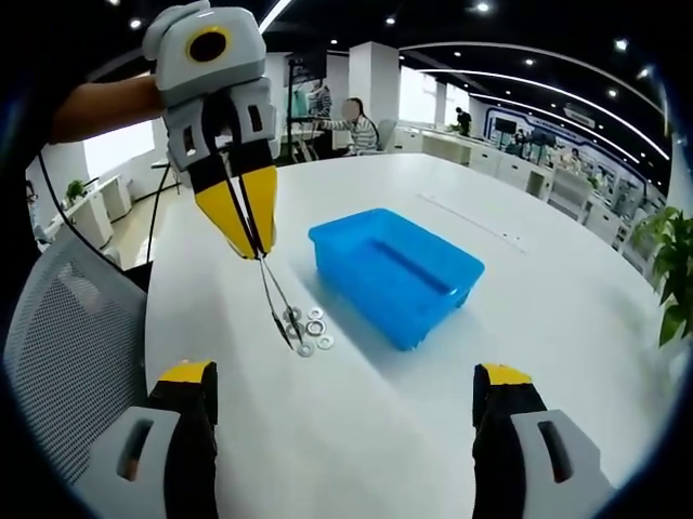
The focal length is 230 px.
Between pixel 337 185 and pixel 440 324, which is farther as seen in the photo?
pixel 337 185

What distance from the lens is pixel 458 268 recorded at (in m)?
0.238

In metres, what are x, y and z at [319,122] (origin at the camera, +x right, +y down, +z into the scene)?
(-0.274, -1.359, 1.888)

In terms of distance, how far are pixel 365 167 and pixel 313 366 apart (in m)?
0.700

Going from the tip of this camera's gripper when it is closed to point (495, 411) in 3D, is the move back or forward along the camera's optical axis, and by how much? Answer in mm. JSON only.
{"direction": "back", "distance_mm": 68}

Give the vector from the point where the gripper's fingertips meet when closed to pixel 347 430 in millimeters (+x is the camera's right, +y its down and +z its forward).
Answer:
(-5, 60, 8)

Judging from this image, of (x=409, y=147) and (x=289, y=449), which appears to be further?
(x=409, y=147)

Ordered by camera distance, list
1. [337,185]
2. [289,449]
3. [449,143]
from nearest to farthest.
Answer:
1. [289,449]
2. [337,185]
3. [449,143]

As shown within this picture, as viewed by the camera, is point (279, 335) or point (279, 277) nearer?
point (279, 335)

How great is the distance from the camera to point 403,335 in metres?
0.181

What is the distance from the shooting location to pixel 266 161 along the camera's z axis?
11.6cm

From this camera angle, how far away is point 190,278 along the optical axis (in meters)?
0.259

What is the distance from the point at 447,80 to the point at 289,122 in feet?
17.466

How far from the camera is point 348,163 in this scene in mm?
769

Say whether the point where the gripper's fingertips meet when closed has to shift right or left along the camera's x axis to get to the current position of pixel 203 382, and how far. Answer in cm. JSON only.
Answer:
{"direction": "left", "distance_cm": 6.6}

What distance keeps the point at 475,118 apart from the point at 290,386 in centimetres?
716.2

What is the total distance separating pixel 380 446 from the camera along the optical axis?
0.123 metres

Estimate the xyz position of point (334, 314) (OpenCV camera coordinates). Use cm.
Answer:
(-1.5, 5.1, 22.7)

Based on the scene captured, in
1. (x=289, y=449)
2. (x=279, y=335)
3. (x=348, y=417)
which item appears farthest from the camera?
(x=279, y=335)

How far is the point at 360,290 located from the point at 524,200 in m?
0.784

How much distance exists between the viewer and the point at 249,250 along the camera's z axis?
0.113m

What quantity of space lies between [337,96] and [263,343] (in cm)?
484.2

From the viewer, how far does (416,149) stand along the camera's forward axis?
2816mm

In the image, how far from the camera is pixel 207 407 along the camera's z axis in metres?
0.063

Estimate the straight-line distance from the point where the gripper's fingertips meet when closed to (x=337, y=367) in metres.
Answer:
0.061

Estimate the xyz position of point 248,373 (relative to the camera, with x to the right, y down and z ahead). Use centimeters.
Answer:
(-8.6, 9.4, 16.6)

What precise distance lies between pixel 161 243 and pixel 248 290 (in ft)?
0.870
